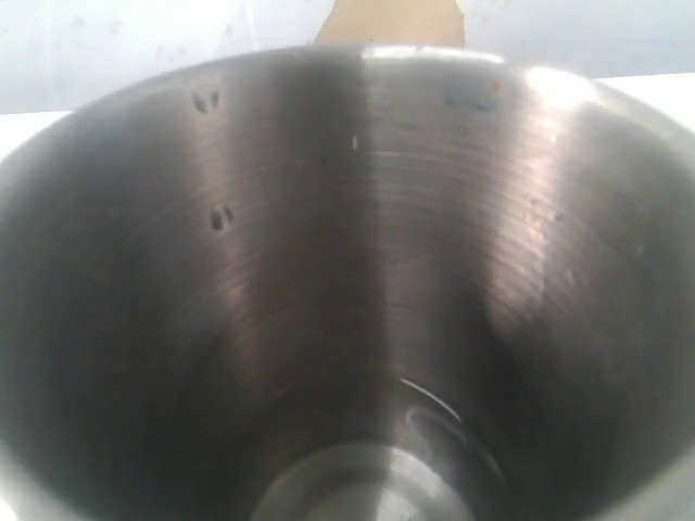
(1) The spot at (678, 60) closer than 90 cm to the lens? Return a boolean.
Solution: true
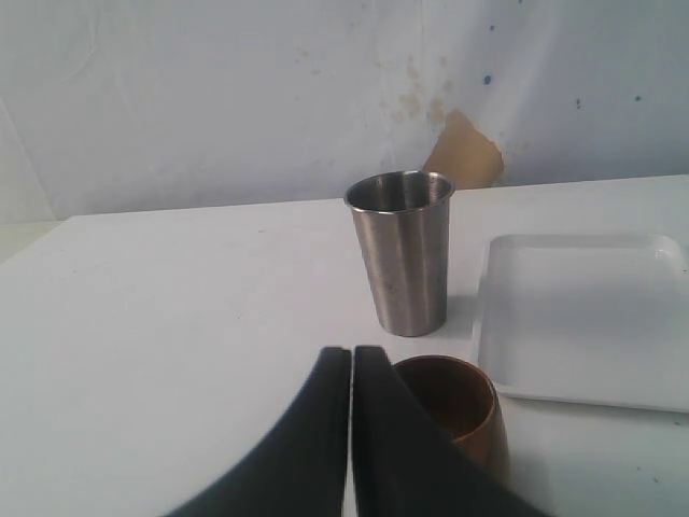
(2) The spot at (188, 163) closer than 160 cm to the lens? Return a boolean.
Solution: true
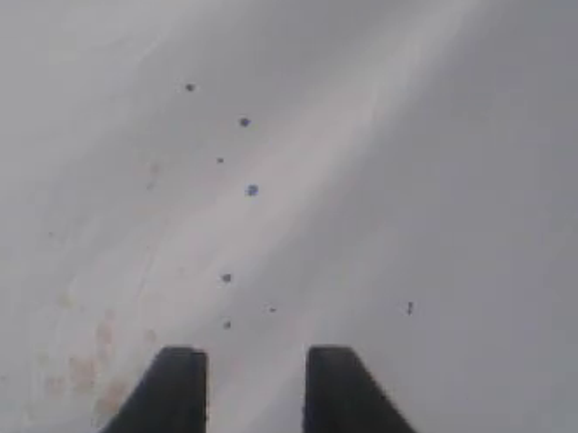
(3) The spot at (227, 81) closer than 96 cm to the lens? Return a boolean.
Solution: true
